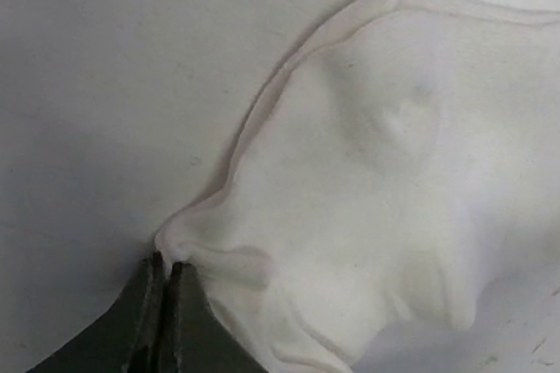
[request] How far do the fingertips need to slide left or right to match up with the plain white fabric sock?
(A) 7.6 centimeters left
(B) 7.6 centimeters right
[reply] B
[request] How far forward, along the gripper's axis, is the plain white fabric sock from the tips of the jaws?
(A) 4.5 centimeters
(B) 14.0 centimeters
(C) 8.0 centimeters
[reply] A
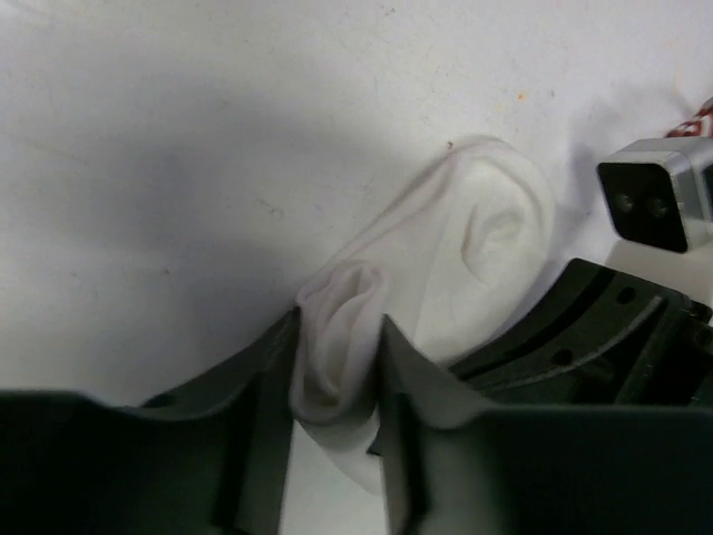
[request] How far do the fingertips need to slide left or right to match up with the plain white fabric sock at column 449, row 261?
(A) 4.4 centimeters left
(B) 4.4 centimeters right
[reply] B
[request] How far forward, along the gripper's axis, is the plain white fabric sock from the tips of the jaws?
(A) 6.8 centimeters
(B) 3.6 centimeters
(C) 24.7 centimeters
(D) 13.0 centimeters
[reply] B
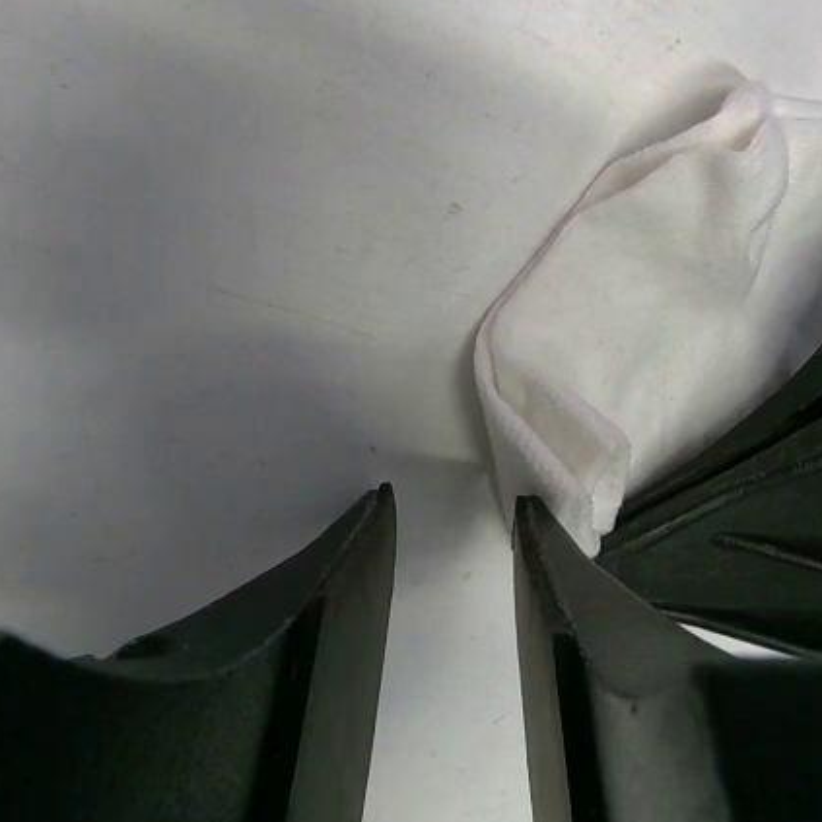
[request] How far do the fingertips need to slide left or right to match up with the plain white fabric sock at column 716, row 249?
(A) 5.6 centimeters right
(B) 5.6 centimeters left
[reply] A
[request] How far forward, along the gripper's axis, is the plain white fabric sock from the tips of the jaws?
(A) 3.1 centimeters
(B) 1.8 centimeters
(C) 5.5 centimeters
[reply] C
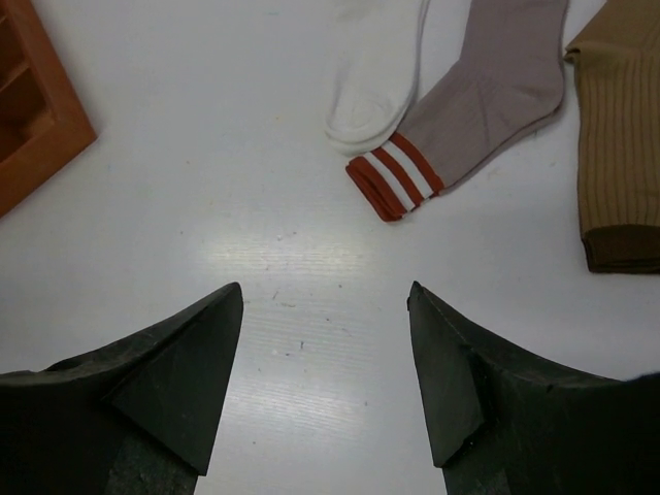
[request] How far do the fingertips need to slide left or right to match up with the plain white fabric sock at column 372, row 77?
(A) 3.5 centimeters left
(B) 3.5 centimeters right
[reply] B
[request] How far forward, along the gripper's axis, is the tan sock at column 615, row 52 from the tips of the jaws?
(A) 23.9 centimeters
(B) 37.2 centimeters
(C) 57.8 centimeters
(D) 89.9 centimeters
[reply] A
